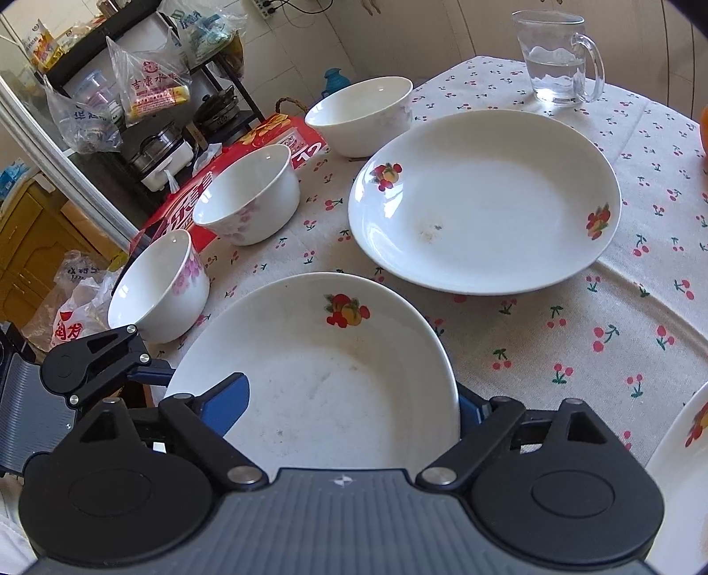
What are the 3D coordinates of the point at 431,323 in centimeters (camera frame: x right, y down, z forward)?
(4.9, 1.1, 18.0)

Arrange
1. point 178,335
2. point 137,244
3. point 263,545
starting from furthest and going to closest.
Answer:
point 137,244 → point 178,335 → point 263,545

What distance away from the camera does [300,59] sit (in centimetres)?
136.2

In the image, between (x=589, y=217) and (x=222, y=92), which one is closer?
(x=589, y=217)

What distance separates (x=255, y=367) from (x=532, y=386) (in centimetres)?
15.0

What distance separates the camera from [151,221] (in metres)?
0.57

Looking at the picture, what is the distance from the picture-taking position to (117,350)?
7.67 inches

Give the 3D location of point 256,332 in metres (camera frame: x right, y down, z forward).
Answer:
(-0.050, 0.016, 0.185)

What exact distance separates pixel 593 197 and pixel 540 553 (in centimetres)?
20.1

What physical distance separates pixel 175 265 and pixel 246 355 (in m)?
0.16

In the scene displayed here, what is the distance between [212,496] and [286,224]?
10.67 inches

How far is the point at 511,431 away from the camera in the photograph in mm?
72

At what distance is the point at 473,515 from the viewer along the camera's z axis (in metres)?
0.04

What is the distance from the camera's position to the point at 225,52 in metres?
0.90

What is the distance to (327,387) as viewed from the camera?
6.43 inches

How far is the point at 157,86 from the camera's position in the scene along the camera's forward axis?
2.725ft

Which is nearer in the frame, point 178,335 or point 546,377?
point 546,377

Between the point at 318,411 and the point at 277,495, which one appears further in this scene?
the point at 318,411

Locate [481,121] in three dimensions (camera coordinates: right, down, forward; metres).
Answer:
(0.111, -0.147, 0.220)

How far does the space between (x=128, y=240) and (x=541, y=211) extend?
964mm

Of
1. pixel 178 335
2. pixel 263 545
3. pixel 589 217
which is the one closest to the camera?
pixel 263 545

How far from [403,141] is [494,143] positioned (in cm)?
7.4

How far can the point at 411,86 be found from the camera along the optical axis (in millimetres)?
250
